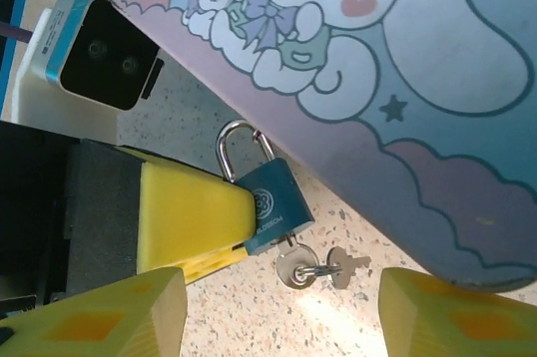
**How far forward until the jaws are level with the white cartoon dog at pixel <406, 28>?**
1.9 centimetres

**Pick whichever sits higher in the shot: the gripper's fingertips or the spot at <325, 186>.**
the spot at <325, 186>

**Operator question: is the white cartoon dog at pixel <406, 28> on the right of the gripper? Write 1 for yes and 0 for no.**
1

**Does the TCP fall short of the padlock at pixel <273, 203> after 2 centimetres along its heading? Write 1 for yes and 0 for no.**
1

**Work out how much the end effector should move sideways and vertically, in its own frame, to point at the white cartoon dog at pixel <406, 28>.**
2.7 centimetres to the right and 5.7 centimetres up

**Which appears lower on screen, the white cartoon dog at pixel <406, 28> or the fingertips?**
the fingertips

